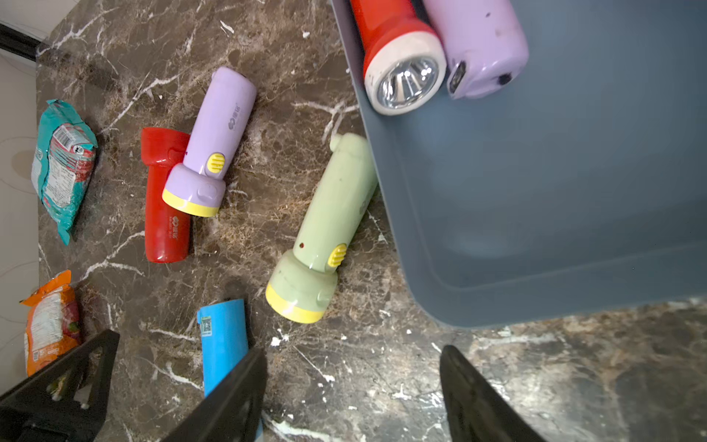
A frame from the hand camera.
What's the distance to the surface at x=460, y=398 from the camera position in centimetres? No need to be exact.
8 centimeters.
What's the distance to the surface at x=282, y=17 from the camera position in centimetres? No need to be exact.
23 centimeters.
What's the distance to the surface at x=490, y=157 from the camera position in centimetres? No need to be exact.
15 centimeters.
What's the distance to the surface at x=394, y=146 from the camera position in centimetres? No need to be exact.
18 centimeters.
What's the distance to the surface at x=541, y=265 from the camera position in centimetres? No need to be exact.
14 centimeters.
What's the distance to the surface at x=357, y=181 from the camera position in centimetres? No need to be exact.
16 centimeters.
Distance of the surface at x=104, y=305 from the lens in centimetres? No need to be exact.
33 centimeters.
